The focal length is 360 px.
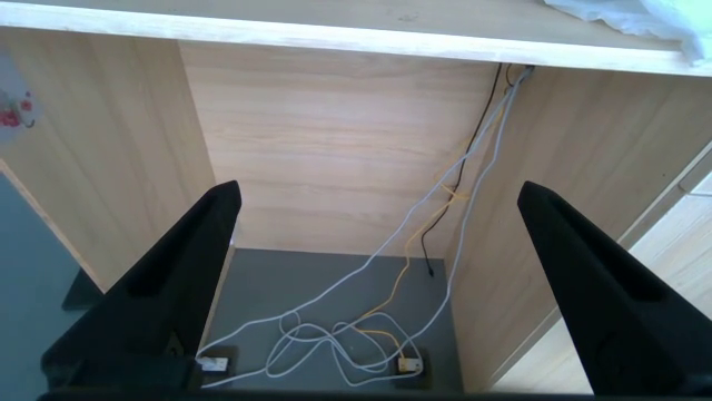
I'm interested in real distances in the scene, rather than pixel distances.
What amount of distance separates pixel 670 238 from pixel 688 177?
0.080m

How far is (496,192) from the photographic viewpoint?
885mm

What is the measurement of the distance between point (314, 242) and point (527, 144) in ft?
2.385

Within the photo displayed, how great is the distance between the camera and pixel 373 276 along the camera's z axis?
122.2 cm

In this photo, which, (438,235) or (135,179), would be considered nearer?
(135,179)

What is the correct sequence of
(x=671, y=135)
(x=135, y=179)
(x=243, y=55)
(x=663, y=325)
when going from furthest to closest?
(x=243, y=55)
(x=135, y=179)
(x=671, y=135)
(x=663, y=325)

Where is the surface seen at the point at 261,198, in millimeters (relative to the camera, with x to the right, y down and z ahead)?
(-278, -36, 1100)

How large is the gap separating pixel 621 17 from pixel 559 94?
40.6cm

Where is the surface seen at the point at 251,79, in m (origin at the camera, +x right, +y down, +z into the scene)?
(-0.235, -0.294, 0.835)

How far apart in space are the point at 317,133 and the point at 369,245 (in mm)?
460

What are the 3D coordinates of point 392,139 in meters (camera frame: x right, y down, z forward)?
(0.088, -0.179, 0.942)

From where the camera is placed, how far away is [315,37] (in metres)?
0.278

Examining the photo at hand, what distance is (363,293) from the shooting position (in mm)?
1184

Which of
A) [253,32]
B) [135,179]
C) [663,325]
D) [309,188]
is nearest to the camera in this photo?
[663,325]

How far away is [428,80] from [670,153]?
1.618 feet

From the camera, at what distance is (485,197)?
3.122 ft

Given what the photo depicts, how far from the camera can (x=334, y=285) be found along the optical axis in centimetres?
119.7

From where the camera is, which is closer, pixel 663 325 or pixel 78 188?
pixel 663 325

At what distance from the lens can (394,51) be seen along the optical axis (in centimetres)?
28.5

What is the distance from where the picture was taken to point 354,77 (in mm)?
825

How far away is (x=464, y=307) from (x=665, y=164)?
710 mm

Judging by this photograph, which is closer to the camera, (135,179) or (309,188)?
(135,179)

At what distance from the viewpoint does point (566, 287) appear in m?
0.105
